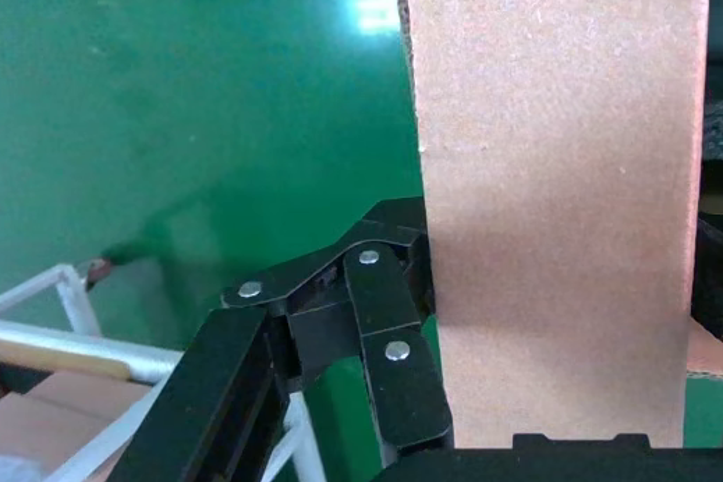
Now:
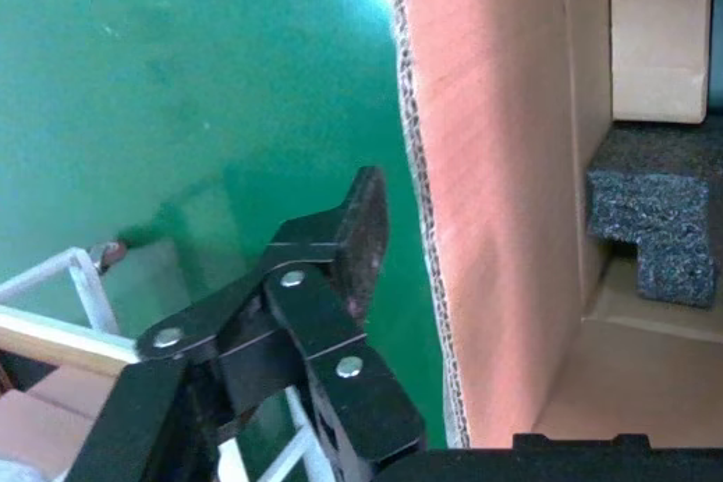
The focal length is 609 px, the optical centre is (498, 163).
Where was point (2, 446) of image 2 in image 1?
[4, 443]
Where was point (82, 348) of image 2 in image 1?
[77, 352]
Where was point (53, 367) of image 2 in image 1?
[47, 373]
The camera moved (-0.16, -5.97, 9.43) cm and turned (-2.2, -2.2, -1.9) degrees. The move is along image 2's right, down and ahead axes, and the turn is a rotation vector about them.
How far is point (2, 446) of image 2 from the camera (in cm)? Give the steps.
Same point in image 1: (4, 443)
Lens distortion: small
With the camera's turn undone = (4, 443) rotated by (2.2, 2.2, 1.9) degrees = (41, 392)
Shift in y = 392 - 446 = -54 px
Pixels from centre = 392 - 163 = 229 px
Depth = (focal length · move down - pixels from centre · move ahead) / shift = (609 · (-5.97) - 229 · 9.43) / (-54) = (-3635.73 - 2159.47) / (-54) = -5795.2 / (-54) = 107.3 cm
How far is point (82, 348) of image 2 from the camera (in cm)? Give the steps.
Same point in image 1: (77, 352)
Lens distortion: small
With the camera's turn undone = (77, 352) rotated by (2.2, 2.2, 1.9) degrees = (109, 309)
Shift in y = 309 - 348 = -39 px
Pixels from centre = 309 - 163 = 146 px
Depth = (focal length · move down - pixels from centre · move ahead) / shift = (609 · (-5.97) - 146 · 9.43) / (-39) = (-3635.73 - 1376.78) / (-39) = -5012.51 / (-39) = 128.5 cm
